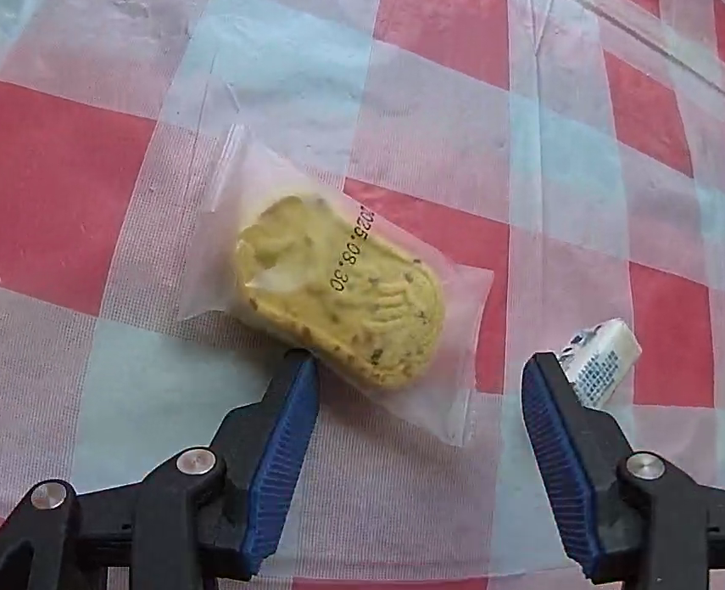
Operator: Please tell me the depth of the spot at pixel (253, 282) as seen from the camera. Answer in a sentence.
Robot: Looking through the camera, the spot at pixel (253, 282) is about 0.114 m away.
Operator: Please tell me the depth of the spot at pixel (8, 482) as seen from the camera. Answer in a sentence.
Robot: Looking through the camera, the spot at pixel (8, 482) is about 0.099 m away.
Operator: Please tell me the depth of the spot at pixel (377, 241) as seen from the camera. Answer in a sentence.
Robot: Looking through the camera, the spot at pixel (377, 241) is about 0.124 m away.
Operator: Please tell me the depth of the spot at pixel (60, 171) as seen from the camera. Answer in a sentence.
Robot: Looking through the camera, the spot at pixel (60, 171) is about 0.119 m away.
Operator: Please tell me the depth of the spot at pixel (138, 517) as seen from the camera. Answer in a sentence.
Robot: Looking through the camera, the spot at pixel (138, 517) is about 0.069 m away.
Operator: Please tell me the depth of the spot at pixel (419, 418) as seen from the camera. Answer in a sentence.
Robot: Looking through the camera, the spot at pixel (419, 418) is about 0.139 m away.
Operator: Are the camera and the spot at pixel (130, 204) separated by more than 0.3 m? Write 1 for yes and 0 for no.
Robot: 0
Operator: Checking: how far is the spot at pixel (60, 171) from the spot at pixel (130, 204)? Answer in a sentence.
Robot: The distance of the spot at pixel (60, 171) from the spot at pixel (130, 204) is about 0.022 m.
